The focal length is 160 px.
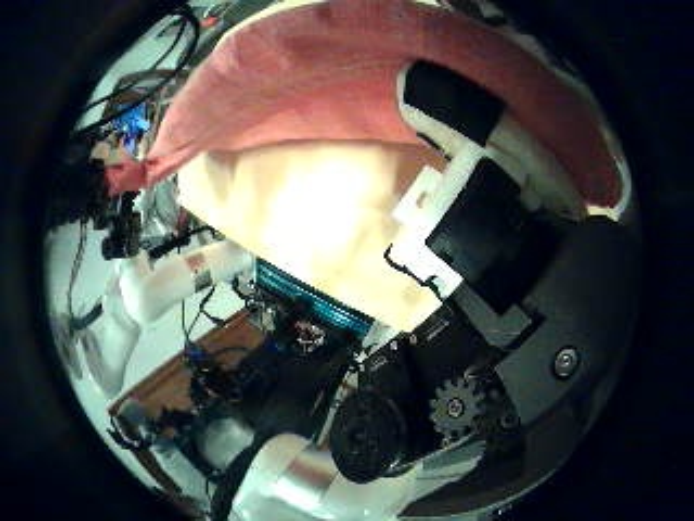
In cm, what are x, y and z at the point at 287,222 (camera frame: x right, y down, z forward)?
(-9.1, -5.7, 26.6)

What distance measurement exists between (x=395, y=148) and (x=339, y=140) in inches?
2.97

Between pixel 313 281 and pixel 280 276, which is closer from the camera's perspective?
pixel 313 281

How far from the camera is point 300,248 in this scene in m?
0.27

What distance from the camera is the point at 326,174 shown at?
0.700 feet

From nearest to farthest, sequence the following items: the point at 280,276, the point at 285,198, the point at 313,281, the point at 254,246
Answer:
1. the point at 285,198
2. the point at 313,281
3. the point at 254,246
4. the point at 280,276

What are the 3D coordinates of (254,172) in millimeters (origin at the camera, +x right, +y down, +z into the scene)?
(-160, -155, 261)

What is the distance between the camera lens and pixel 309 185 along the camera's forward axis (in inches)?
9.01

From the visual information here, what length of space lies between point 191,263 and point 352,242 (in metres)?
0.34

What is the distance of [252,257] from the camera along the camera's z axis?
38.7 cm

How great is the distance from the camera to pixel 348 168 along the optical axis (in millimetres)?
199

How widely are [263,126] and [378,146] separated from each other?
0.20 meters

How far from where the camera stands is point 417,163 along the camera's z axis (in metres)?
0.17

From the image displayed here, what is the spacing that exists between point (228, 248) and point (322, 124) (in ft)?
1.11

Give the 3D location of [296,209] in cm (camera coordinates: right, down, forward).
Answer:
(-7.2, -7.4, 25.1)

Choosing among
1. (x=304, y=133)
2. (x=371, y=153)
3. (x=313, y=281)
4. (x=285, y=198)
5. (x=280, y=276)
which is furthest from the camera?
(x=280, y=276)

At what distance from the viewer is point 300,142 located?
0.21 m

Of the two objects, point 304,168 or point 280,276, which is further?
point 280,276

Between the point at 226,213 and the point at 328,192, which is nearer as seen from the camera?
the point at 328,192

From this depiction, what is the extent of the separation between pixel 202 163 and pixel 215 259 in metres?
0.28

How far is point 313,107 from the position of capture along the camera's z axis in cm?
18.2

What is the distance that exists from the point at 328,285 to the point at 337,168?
0.596 feet

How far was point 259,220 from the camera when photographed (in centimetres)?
29.2
